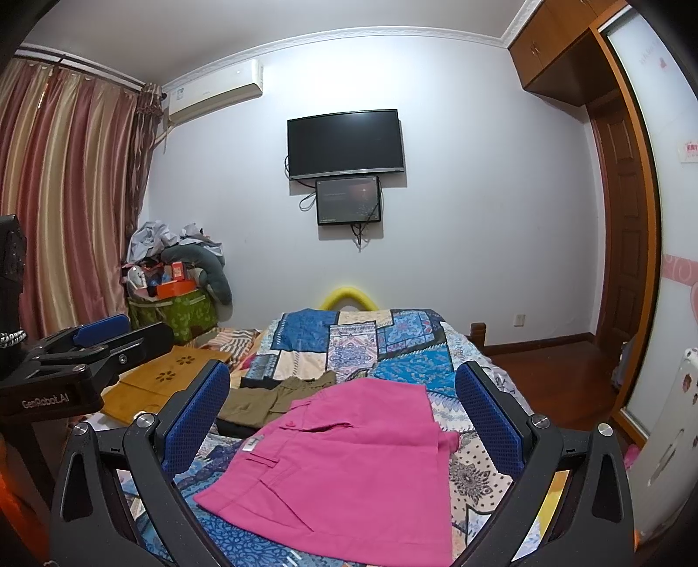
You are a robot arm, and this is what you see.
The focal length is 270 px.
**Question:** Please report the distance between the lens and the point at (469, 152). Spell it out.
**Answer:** one hundred fifty-one centimetres

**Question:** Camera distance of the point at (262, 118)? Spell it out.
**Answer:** one hundred sixty-three centimetres

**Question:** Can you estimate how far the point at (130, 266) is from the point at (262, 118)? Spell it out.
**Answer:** one hundred fifty centimetres

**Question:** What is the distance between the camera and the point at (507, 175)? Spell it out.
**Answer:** one hundred fifty centimetres

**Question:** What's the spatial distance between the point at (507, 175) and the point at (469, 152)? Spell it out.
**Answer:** thirty-two centimetres

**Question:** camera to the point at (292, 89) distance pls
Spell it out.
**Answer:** one hundred fifty-five centimetres

